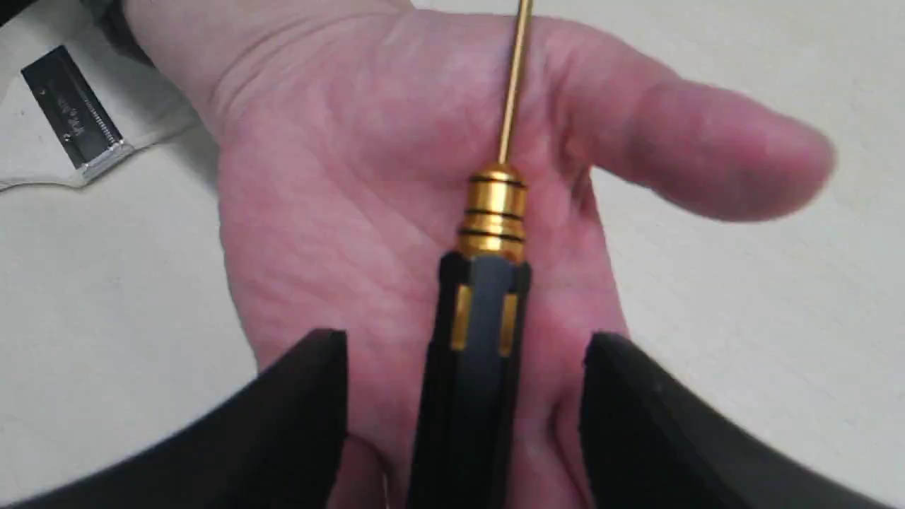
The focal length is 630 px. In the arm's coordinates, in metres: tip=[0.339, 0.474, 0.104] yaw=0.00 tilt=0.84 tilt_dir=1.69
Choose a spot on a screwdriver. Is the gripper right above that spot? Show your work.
Screwdriver: pixel (488, 213)
Where the gripper would land: (464, 377)
Gap right in the picture ~ 0.006 m
Gap up in the picture ~ 0.027 m
Picture right, in the arm's axes = (cos(yaw), sin(yaw)) = (cos(0.00), sin(0.00)) = (1.000, 0.000)
Picture up, in the arm's axes = (-sin(yaw), cos(yaw)) = (0.000, 1.000)
Move = gap right * picture right + gap up * picture up = 0.006 * (1.000, 0.000) + 0.027 * (0.000, 1.000) = (0.006, 0.027) m
New position = tip + move = (0.339, 0.474) + (0.006, 0.027) = (0.345, 0.501) m
Length of the move = sqrt(0.006**2 + 0.027**2) = 0.028 m
Lined up (within 0.02 m)? 0.028 >= 0.02, so no
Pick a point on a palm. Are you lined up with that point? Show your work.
Palm: pixel (340, 177)
Where the gripper would land: (464, 377)
Gap right in the picture ~ -0.025 m
Gap up in the picture ~ 0.040 m
Picture right, in the arm's axes = (cos(yaw), sin(yaw)) = (cos(0.00), sin(0.00)) = (1.000, 0.000)
Picture up, in the arm's axes = (-sin(yaw), cos(yaw)) = (0.000, 1.000)
Move = gap right * picture right + gap up * picture up = -0.025 * (1.000, 0.000) + 0.040 * (0.000, 1.000) = (-0.025, 0.040) m
New position = tip + move = (0.339, 0.474) + (-0.025, 0.040) = (0.314, 0.514) m
Length of the move = sqrt((-0.025)**2 + 0.040**2) = 0.047 m
Lined up (within 0.02 m)? 0.047 >= 0.02, so no
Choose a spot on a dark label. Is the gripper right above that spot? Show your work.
Dark label: pixel (70, 112)
Where the gripper would land: (464, 377)
Gap right in the picture ~ -0.236 m
Gap up in the picture ~ 0.184 m
Picture right, in the arm's axes = (cos(yaw), sin(yaw)) = (cos(0.00), sin(0.00)) = (1.000, 0.000)
Picture up, in the arm's axes = (-sin(yaw), cos(yaw)) = (0.000, 1.000)
Move = gap right * picture right + gap up * picture up = -0.236 * (1.000, 0.000) + 0.184 * (0.000, 1.000) = (-0.236, 0.184) m
New position = tip + move = (0.339, 0.474) + (-0.236, 0.184) = (0.103, 0.658) m
Length of the move = sqrt((-0.236)**2 + 0.184**2) = 0.299 m
Lined up (within 0.02 m)? 0.299 >= 0.02, so no
